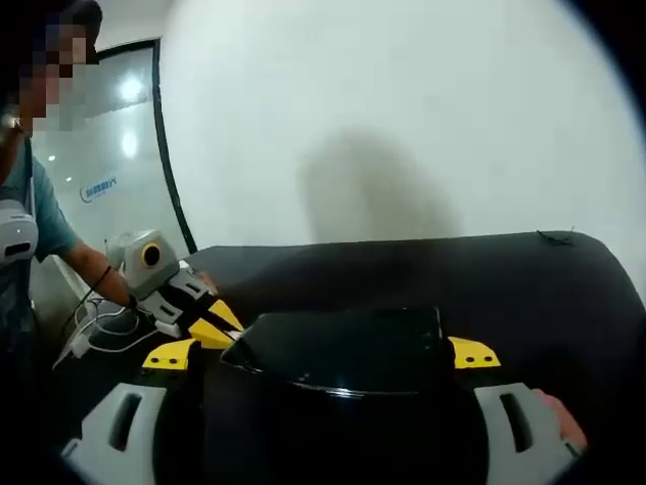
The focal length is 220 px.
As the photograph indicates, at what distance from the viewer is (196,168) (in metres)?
0.68

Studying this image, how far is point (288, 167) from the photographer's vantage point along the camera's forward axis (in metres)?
0.39

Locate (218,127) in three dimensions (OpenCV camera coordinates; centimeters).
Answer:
(-29.8, -32.7, 49.8)

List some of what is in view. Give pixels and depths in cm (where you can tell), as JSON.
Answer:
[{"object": "person", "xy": [55, 228]}, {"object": "phone", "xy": [345, 360], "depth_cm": 9.6}]

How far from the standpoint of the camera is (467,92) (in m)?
0.16

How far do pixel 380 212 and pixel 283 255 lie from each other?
200mm

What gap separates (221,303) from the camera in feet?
0.67

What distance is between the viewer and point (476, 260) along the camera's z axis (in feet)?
0.57

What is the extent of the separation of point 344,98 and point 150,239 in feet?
1.04

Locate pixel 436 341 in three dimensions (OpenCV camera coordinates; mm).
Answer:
(55, 48, 86)

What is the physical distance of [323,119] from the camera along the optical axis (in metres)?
0.30

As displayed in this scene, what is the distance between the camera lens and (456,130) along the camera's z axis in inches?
7.62

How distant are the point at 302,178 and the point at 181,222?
3.206ft

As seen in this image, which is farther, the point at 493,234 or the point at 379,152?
the point at 379,152

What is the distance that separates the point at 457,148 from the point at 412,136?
0.198 feet

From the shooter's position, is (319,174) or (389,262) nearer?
(389,262)

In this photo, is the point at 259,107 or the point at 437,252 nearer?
the point at 437,252

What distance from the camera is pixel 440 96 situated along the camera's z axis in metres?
0.19
